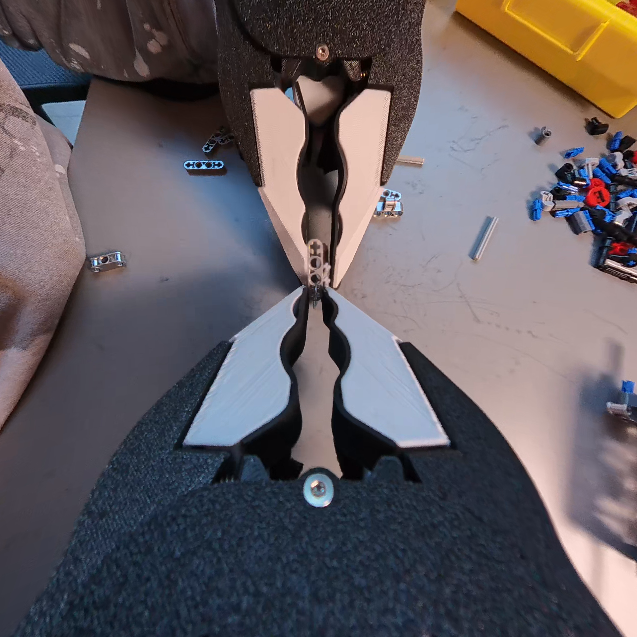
Length of the straight line joining the surface at 344,333 and the tiny stiff grey beam at 316,263? Answer in centimeters. No need to be exact. Just the number.
6
Compare the surface at 197,72 with the surface at 565,499: which one is closer to the camera?
surface at 565,499
How far is the surface at 172,323 from the surface at 577,278? Answer in centimeters. No need to be exact. Just the number.
29
Could you estimate how far the tiny stiff grey beam at 316,263 is from the camera? Answer in centimeters. No need to be exact. Just the number.
15
Tell me: the surface at 172,323 or the surface at 344,333, which is nearer the camera?
surface at 344,333
Say the depth of the surface at 599,569. Answer in centimeters. No need to be exact. Just the number.
15
Could you estimate how far the surface at 577,278 is from the camera? Answer in centimeters. No need to be exact. Just the number.
19
Find the distance between the surface at 449,335 and the camera. Answer in centimeters. No need to be exact. Just the number.
18
